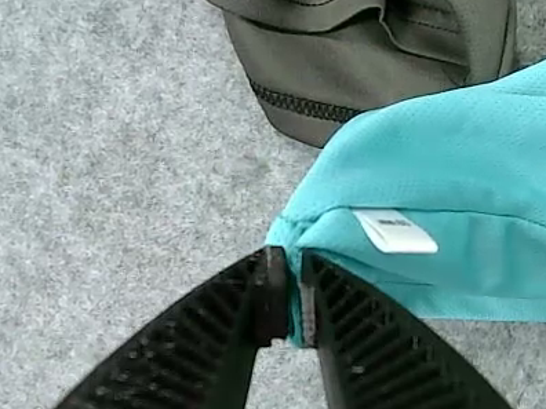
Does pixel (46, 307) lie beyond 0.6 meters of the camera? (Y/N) N
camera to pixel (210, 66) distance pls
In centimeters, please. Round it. around 25 centimeters
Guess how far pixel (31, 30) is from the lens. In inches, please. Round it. around 11 inches
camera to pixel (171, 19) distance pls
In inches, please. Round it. around 10 inches
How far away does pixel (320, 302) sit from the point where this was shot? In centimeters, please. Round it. around 12 centimeters
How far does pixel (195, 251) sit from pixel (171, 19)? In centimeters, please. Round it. around 9 centimeters
